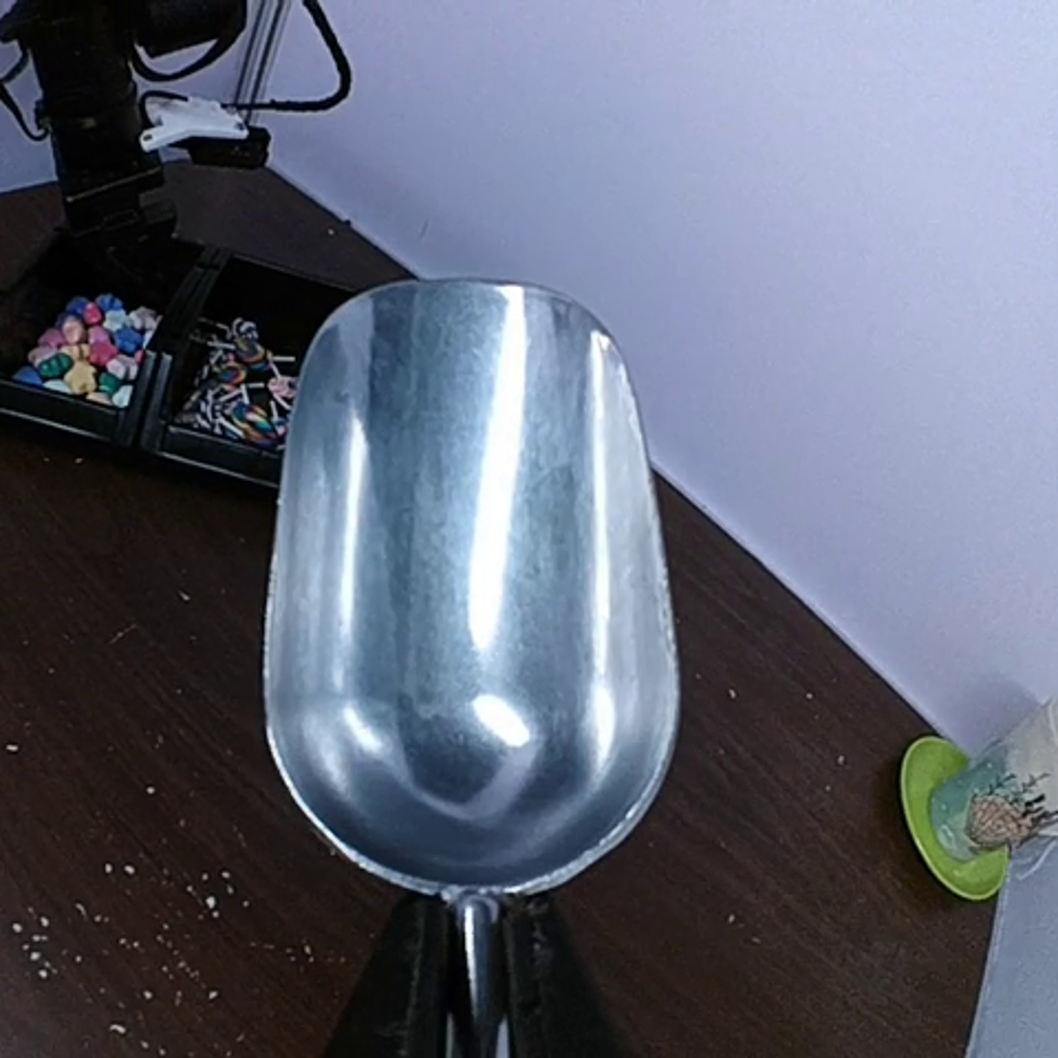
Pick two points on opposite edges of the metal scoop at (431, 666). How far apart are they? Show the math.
Actual size ~ 6.0 cm
Edge pixels: (265, 666), (675, 666)
Size in pixels = 675 - 265 = 410 px
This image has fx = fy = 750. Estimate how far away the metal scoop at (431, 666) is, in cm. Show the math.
Depth = focal length * actual size / size in pixels = 750 * 6.0 / 410 = 11.0 cm
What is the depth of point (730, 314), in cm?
58.8
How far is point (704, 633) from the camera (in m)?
0.55
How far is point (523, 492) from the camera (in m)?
0.12
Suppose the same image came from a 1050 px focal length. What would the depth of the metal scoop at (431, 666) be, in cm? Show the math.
Depth = focal length * actual size / size in pixels = 1050 * 6.0 / 410 = 15.4 cm
